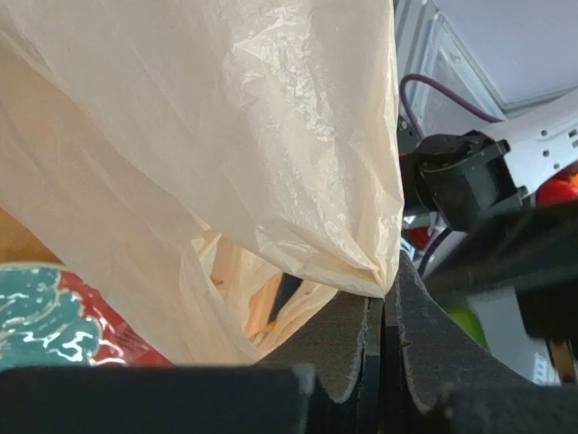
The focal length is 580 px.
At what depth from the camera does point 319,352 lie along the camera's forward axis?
87 millimetres

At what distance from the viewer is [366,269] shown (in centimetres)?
11.3

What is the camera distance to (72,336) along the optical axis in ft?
1.176

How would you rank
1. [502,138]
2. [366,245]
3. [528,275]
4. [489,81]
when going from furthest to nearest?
[489,81], [502,138], [528,275], [366,245]

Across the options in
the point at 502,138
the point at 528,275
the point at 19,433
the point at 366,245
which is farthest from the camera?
the point at 502,138

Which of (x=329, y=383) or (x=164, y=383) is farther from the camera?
(x=329, y=383)

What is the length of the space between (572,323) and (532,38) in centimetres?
62.9

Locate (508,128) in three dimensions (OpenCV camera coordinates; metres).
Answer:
(0.195, -0.078, 0.484)

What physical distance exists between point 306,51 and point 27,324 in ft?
0.920

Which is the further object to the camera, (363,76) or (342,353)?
(363,76)

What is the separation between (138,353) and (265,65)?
0.298 m

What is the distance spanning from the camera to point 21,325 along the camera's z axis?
342 millimetres

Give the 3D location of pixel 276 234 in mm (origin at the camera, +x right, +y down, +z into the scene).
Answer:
(-2, 3, 118)

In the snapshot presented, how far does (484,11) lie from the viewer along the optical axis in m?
0.724

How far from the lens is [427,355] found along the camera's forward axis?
0.272 ft

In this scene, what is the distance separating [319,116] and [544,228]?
12.0cm

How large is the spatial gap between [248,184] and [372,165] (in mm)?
26

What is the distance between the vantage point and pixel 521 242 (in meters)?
0.200

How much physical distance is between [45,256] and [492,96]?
0.685m

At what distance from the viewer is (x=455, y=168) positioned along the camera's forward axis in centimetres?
47.3

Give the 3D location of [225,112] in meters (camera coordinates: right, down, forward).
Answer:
(-0.012, -0.022, 0.120)

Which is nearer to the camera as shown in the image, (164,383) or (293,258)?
(164,383)

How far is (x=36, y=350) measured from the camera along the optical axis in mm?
348
